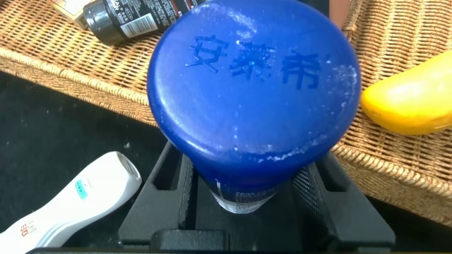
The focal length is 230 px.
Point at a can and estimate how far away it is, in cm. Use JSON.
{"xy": [251, 92], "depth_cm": 5.7}
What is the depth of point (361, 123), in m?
0.214
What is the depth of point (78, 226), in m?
0.191
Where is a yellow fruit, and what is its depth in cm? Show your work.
Pixel: (413, 99)
Edges: (403, 72), (430, 133)
Span in pixels = sqrt((430 - 403)^2 + (133 - 72)^2) = 67 px
True span: about 5.2 cm
Distance = focal length * true span / span in pixels = 230 * 5.2 / 67 = 17.9 cm
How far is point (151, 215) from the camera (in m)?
0.071
